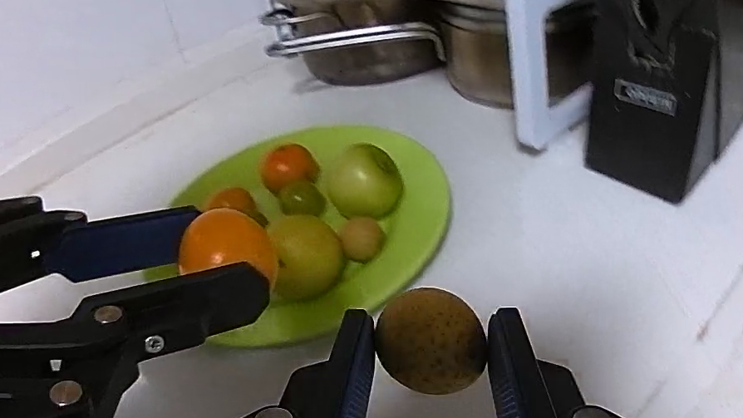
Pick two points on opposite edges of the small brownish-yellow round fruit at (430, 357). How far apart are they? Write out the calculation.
Actual size: about 2.6 cm
Endpoints: (430, 287), (430, 395)
Size in pixels = 395 - 287 = 108 px
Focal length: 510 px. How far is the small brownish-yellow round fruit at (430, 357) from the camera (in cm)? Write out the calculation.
Depth = focal length * actual size / size in pixels = 510 * 2.6 / 108 = 12.3 cm
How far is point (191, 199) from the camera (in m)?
0.375
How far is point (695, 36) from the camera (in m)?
0.260
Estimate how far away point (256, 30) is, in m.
0.610
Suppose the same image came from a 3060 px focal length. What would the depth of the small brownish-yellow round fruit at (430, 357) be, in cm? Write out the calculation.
Depth = focal length * actual size / size in pixels = 3060 * 2.6 / 108 = 73.7 cm
